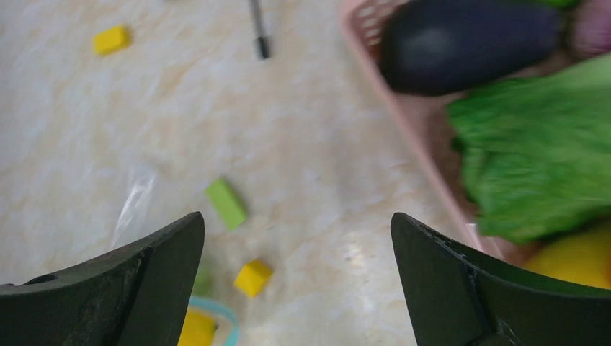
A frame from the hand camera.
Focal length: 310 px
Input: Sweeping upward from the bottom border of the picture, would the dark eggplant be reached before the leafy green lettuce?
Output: no
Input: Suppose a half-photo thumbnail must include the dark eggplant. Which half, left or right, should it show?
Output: right
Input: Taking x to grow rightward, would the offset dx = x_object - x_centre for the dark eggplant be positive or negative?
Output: positive
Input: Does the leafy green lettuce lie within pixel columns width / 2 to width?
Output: yes
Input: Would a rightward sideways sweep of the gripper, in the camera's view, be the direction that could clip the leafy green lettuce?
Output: yes
